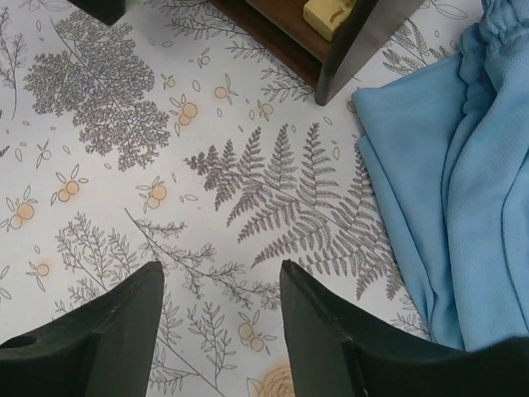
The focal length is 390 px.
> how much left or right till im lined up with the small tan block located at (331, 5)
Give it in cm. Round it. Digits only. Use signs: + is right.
6
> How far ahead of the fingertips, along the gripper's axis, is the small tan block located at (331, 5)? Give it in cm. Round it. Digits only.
14
